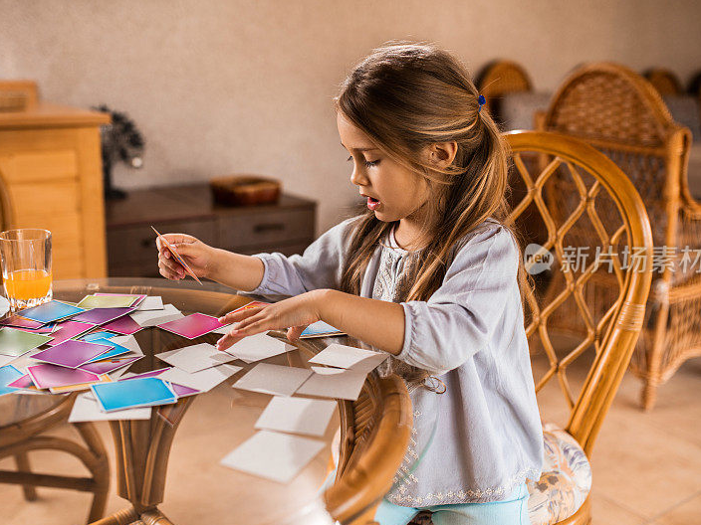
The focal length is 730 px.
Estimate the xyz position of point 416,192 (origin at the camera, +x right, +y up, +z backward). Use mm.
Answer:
(95, 101, -1040)

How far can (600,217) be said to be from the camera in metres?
2.43

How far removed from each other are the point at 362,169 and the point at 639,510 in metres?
1.32

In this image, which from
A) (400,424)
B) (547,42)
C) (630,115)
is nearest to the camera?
(400,424)

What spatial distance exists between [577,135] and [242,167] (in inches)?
60.4

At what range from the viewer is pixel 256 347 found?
0.96 meters

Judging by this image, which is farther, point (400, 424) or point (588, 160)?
point (588, 160)

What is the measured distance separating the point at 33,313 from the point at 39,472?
0.30 metres

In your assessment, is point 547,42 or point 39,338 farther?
point 547,42

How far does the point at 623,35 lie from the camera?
4775 millimetres

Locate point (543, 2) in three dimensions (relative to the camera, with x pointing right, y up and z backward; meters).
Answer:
(1.13, 1.52, -4.24)

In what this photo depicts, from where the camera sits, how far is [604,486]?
1.93 meters

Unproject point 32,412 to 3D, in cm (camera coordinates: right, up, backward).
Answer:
(-34, -16, -79)

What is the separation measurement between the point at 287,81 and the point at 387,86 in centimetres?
246

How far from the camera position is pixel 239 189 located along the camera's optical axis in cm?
270

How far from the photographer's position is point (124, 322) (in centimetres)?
102

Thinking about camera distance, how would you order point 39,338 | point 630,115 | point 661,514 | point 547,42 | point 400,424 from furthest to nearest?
point 547,42
point 630,115
point 661,514
point 39,338
point 400,424

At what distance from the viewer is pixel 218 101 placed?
317cm

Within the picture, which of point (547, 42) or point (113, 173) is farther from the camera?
point (547, 42)

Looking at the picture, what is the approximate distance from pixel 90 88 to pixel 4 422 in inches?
90.3

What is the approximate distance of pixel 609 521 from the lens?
1791 millimetres

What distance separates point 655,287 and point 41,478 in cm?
188

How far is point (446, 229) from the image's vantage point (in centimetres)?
107
